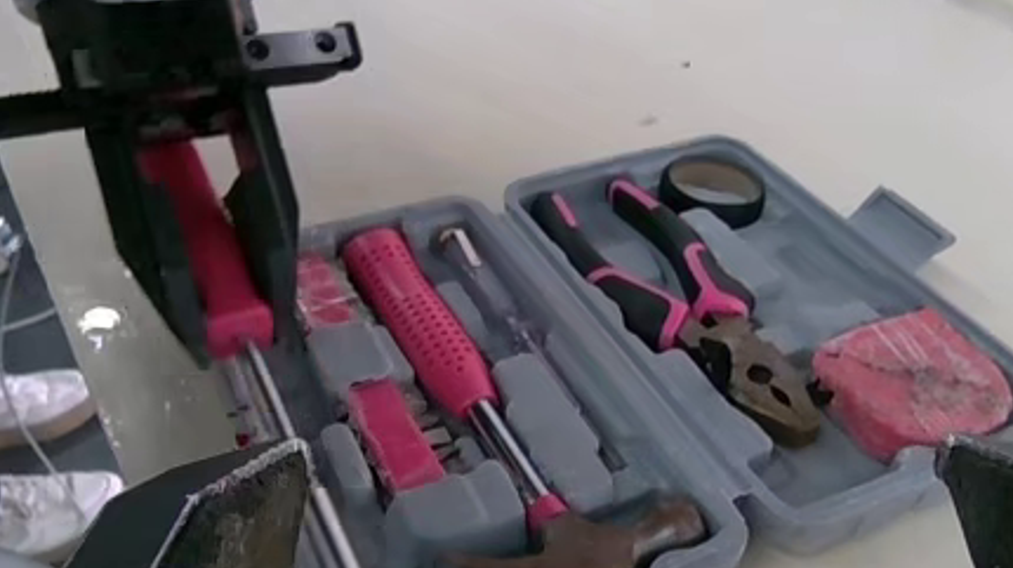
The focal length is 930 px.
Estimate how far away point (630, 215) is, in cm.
36.3
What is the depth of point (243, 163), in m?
0.264
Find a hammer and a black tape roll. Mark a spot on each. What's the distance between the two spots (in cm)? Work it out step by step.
Hammer: pixel (587, 555), depth ≈ 24.8 cm
Black tape roll: pixel (712, 182), depth ≈ 37.5 cm
Offset across the image ≈ 14.4 cm
Depth offset = 37.5 − 24.8 = 12.7 cm
Straight-line distance = √(offset across the image² + depth offset²) = √(14.4² + 12.7²) = 19.2 cm
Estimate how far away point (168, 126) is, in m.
0.256
